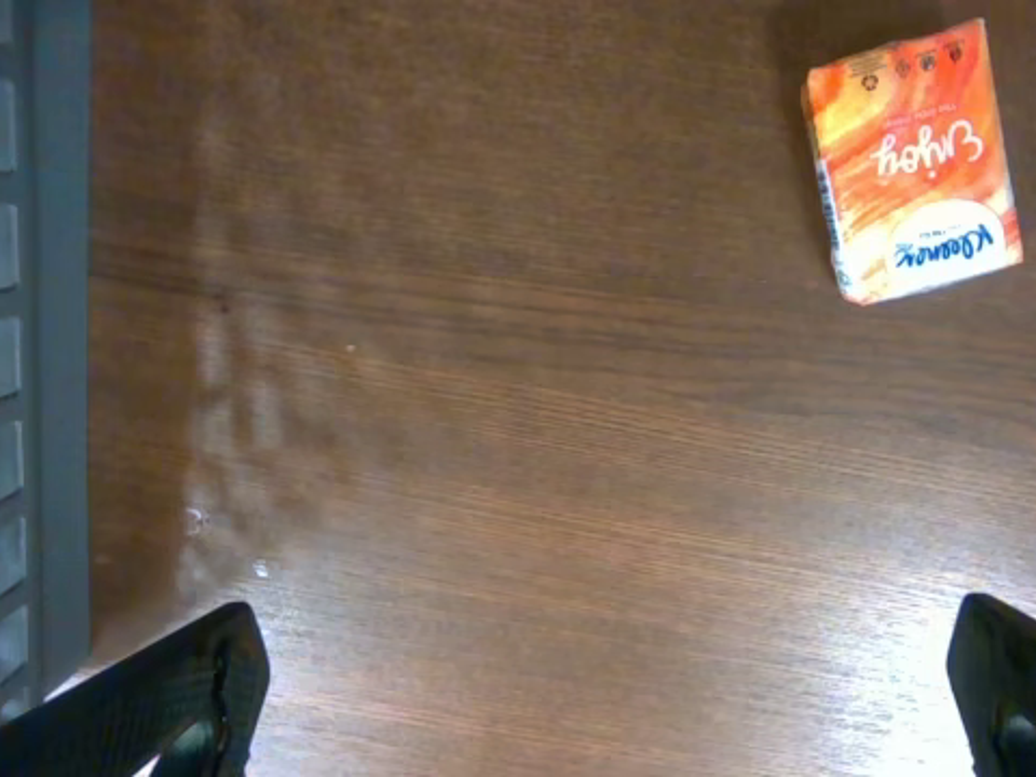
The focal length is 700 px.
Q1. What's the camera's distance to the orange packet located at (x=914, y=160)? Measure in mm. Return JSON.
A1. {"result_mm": 214}

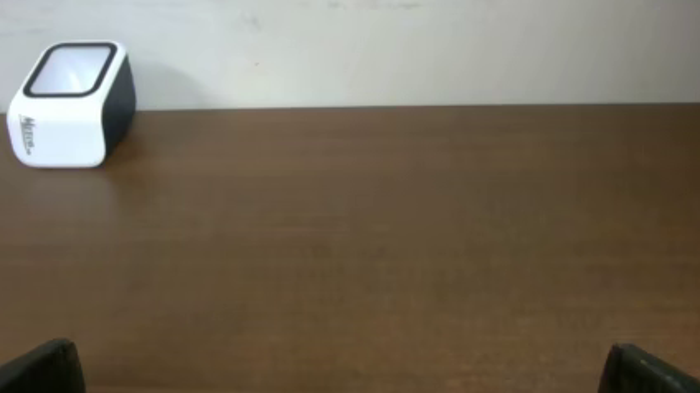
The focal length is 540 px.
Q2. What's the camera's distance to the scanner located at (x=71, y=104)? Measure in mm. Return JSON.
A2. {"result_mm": 486}

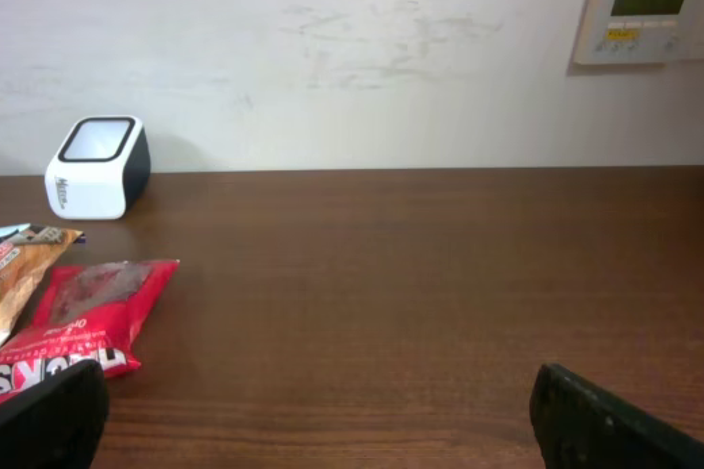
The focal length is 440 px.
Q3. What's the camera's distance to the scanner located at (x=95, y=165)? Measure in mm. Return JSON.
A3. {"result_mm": 489}

